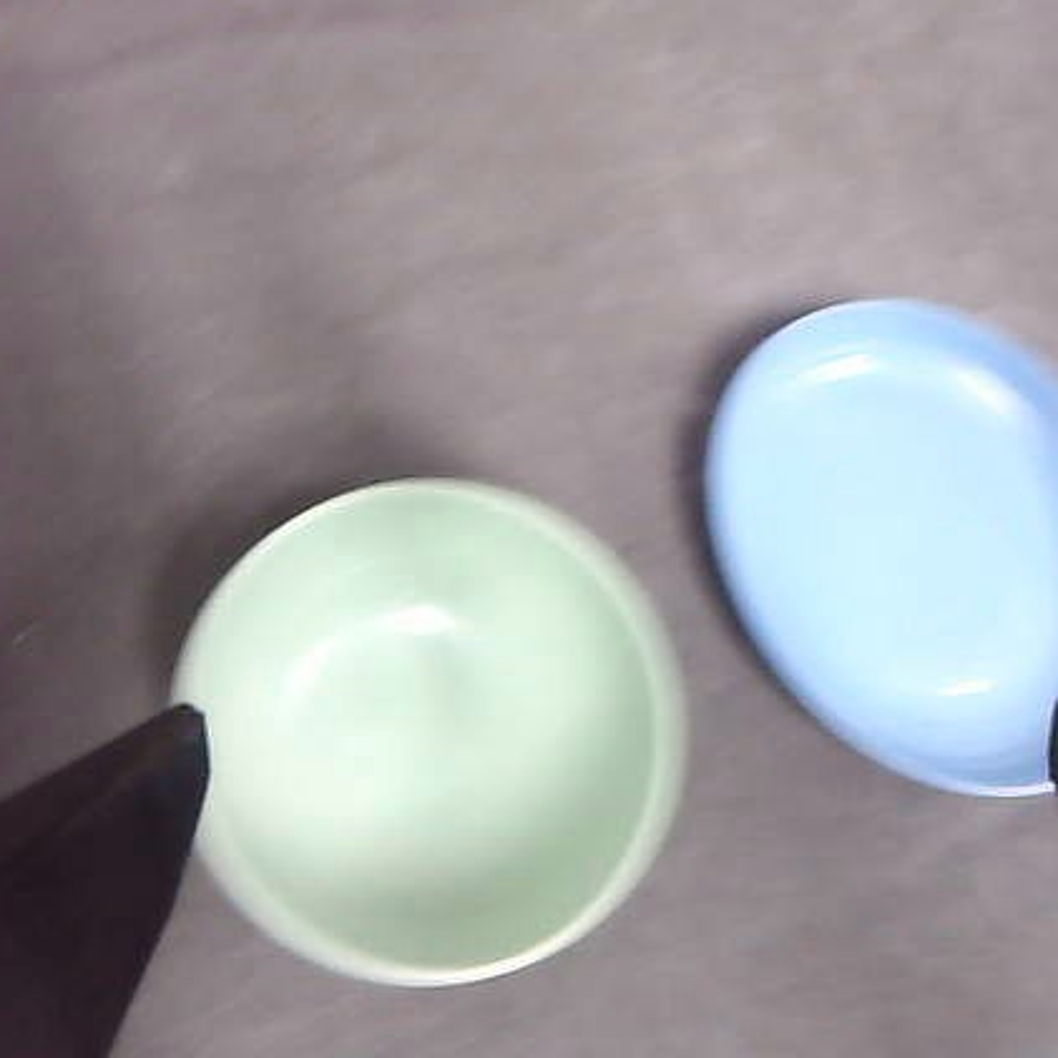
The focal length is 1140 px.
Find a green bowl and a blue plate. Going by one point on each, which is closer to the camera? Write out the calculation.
Green bowl: pixel (433, 682), depth ~ 37.3 cm
Blue plate: pixel (936, 544), depth ~ 46.0 cm
Comparison: 37.3 < 46.0
Closer to the camera: green bowl
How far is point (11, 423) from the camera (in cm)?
35.8
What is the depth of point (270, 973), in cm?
33.0
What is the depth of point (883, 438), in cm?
47.3
